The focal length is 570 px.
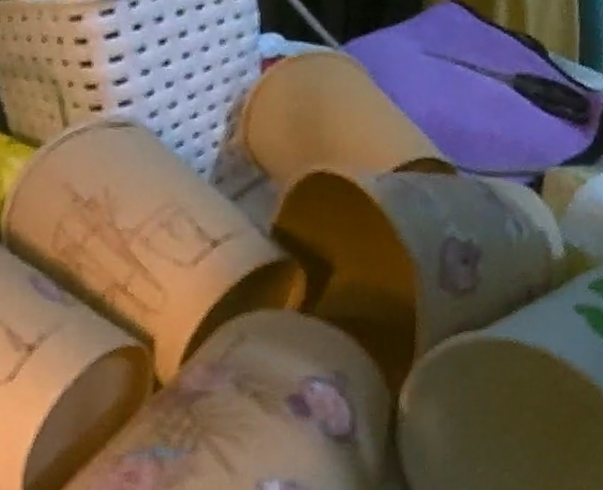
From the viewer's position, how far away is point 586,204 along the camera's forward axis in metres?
0.190

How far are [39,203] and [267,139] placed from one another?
101mm

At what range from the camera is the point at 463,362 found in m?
0.120

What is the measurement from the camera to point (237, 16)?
0.232 meters

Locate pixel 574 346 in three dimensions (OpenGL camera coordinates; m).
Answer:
(0.057, -0.017, -0.107)

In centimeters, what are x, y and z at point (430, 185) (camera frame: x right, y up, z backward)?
(3.7, 1.8, -15.9)

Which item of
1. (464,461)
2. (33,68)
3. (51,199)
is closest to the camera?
(464,461)

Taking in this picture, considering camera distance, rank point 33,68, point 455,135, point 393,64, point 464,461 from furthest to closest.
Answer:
1. point 393,64
2. point 455,135
3. point 33,68
4. point 464,461

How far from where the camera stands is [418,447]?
138 millimetres

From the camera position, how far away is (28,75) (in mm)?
207

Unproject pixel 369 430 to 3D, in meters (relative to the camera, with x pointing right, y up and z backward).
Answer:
(0.015, -0.038, -0.115)

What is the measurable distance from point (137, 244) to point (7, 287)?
1.49 inches

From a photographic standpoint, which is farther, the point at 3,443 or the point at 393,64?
the point at 393,64

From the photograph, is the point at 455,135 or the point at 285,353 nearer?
the point at 285,353

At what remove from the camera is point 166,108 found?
0.216 meters

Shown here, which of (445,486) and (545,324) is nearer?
(545,324)

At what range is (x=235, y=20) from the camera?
23.1 centimetres

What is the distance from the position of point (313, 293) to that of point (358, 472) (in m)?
0.093

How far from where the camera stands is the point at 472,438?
0.416 feet

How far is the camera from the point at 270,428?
9.5 cm

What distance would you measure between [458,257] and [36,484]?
0.391 feet

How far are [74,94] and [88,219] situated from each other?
0.068 meters

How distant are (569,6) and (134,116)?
0.904 metres
